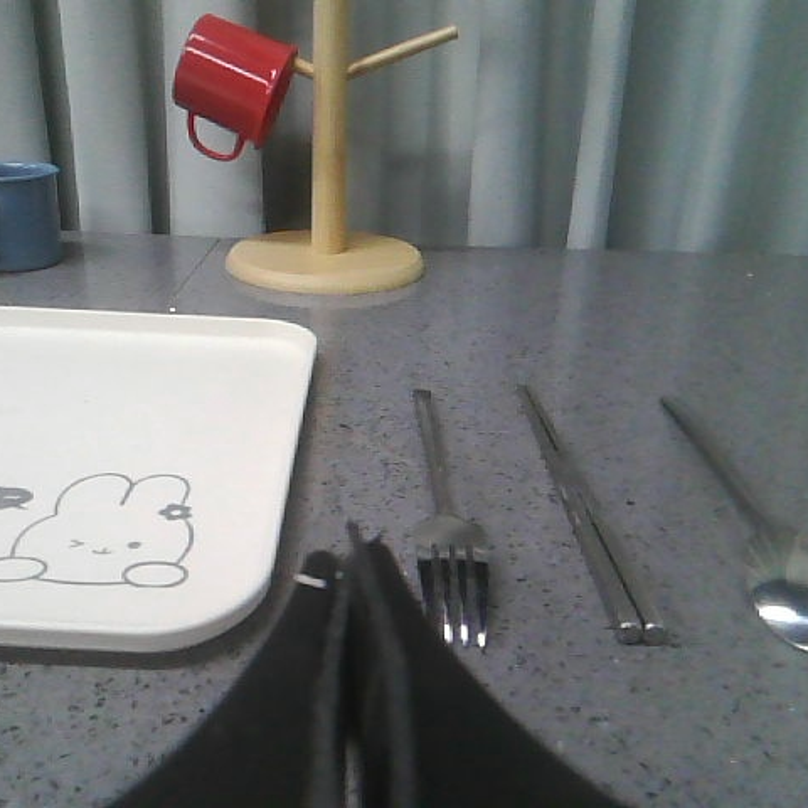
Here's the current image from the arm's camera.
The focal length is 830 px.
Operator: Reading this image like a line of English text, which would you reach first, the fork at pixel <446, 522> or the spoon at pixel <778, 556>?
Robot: The fork
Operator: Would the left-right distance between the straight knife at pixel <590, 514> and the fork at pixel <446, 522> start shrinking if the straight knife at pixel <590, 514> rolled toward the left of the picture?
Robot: Yes
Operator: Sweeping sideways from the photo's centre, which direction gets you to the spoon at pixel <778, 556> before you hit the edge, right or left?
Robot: Right
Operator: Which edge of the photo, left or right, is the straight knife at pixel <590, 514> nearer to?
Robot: Right
